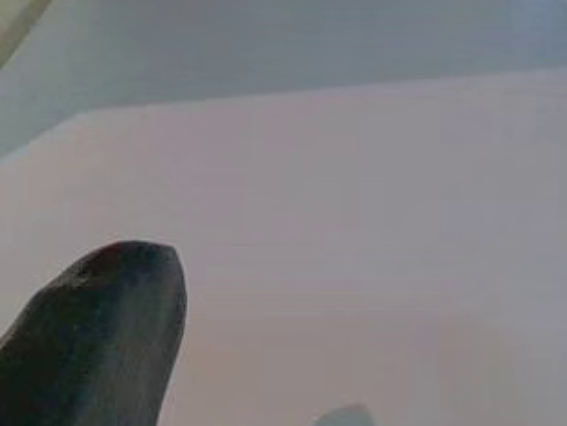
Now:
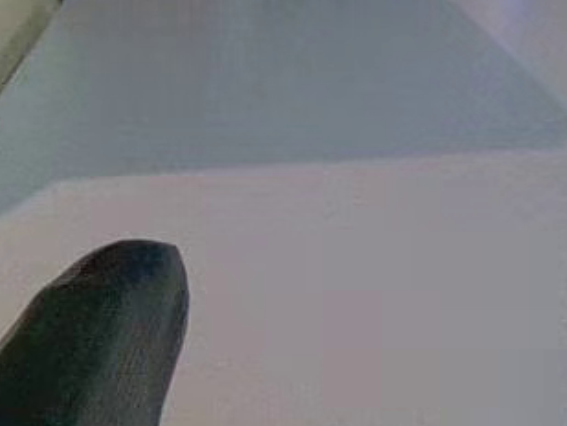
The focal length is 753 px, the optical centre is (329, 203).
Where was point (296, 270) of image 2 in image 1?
[319, 193]
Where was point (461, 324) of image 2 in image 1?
[492, 239]
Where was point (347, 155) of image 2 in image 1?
[373, 83]
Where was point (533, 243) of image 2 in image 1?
out of view
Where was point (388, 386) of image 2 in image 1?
[414, 300]
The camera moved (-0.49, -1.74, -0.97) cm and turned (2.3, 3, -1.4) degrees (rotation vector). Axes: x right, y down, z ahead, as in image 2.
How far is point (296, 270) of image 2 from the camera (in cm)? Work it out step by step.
Match in image 1: (319, 193)
Lens distortion: small
With the camera's turn undone = (319, 193) rotated by (-2.3, -3, 1.4) degrees = (279, 223)
Shift in y = 223 - 270 = -47 px
Pixels from centre = 223 - 203 = 20 px
Depth = (focal length × move down - pixels from centre × move ahead) / shift = (753 × (-1.74) - 20 × (-0.97)) / (-47) = (-1310.22 - (-19.4)) / (-47) = -1290.82 / (-47) = 27.5 cm
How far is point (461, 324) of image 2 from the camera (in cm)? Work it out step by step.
Match in image 1: (492, 239)
Lens distortion: small
With the camera's turn undone = (492, 239) rotated by (-2.3, -3, 1.4) degrees = (450, 272)
Shift in y = 272 - 324 = -52 px
Pixels from centre = 272 - 203 = 69 px
Depth = (focal length × move down - pixels from centre × move ahead) / shift = (753 × (-1.74) - 69 × (-0.97)) / (-52) = (-1310.22 - (-66.93)) / (-52) = -1243.29 / (-52) = 23.9 cm
